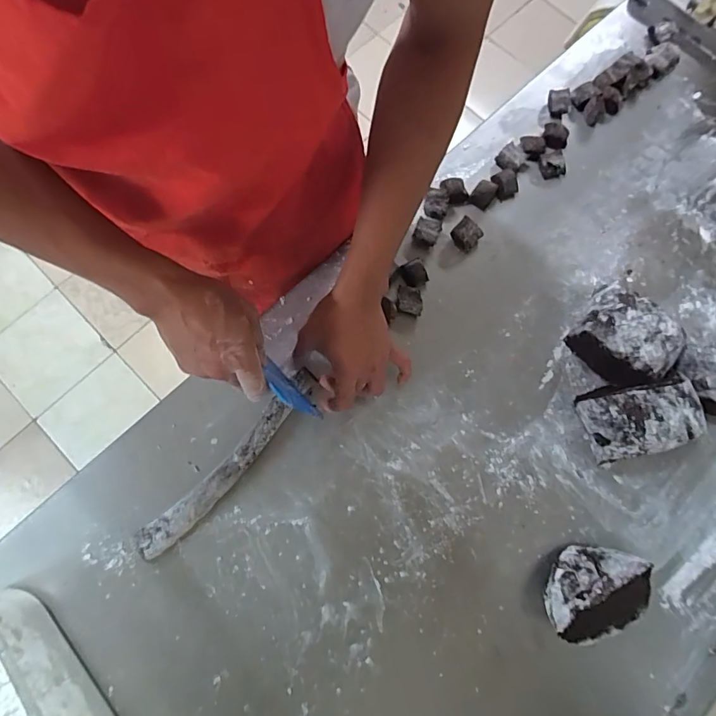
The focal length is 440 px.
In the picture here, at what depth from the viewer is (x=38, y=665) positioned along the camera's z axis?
1.297 ft

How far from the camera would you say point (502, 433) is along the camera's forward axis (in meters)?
0.512

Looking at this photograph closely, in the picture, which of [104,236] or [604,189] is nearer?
[104,236]

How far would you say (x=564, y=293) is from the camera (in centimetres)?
55.7

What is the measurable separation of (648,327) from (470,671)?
1.352 feet

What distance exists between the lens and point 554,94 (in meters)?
0.611

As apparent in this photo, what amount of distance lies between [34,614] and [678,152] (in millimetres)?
952

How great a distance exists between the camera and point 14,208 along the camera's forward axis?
0.315 meters

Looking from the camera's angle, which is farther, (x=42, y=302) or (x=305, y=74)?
(x=42, y=302)

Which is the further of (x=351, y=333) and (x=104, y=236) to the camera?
(x=351, y=333)

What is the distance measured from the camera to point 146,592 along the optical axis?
46.5 cm

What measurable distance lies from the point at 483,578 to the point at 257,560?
0.244 meters

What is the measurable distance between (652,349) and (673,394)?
0.169 ft

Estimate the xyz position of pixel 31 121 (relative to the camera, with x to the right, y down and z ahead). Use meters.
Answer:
(-0.162, -0.118, 0.219)

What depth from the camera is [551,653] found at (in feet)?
1.510

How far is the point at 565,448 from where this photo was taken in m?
0.511

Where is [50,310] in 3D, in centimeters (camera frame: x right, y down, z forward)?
(-95.2, -14.6, 136.6)

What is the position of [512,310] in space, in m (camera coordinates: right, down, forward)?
(0.193, -0.060, 0.552)

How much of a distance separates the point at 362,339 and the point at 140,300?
0.200m

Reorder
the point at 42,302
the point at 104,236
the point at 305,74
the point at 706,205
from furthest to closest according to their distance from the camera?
the point at 42,302
the point at 706,205
the point at 104,236
the point at 305,74

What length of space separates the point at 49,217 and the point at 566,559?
566mm

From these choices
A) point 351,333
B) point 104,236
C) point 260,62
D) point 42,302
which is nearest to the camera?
point 260,62

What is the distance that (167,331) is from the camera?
1.263 ft
